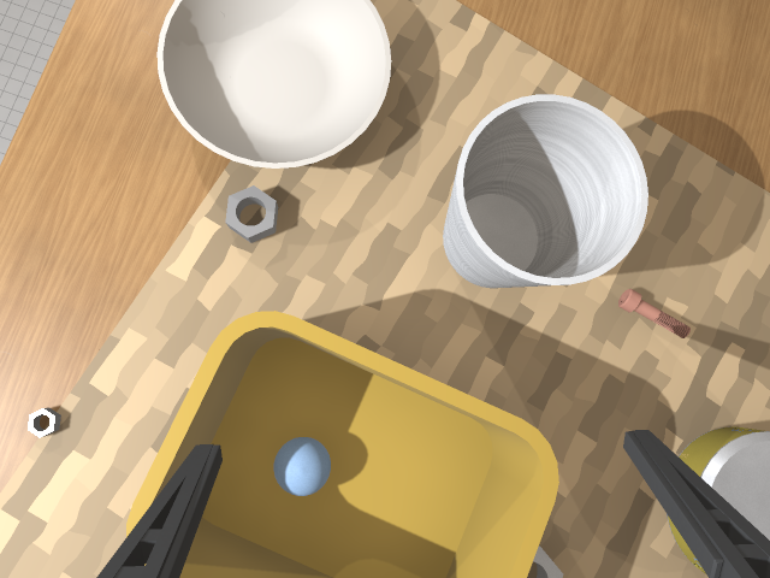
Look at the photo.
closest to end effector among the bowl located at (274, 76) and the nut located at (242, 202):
the nut
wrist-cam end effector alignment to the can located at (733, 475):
right 17.2 cm / down 11.4 cm
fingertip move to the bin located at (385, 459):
left 0.5 cm / down 11.8 cm / forward 14.9 cm
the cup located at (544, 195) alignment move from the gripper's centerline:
right 8.3 cm / up 1.4 cm
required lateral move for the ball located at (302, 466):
left
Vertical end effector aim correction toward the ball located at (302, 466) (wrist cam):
down
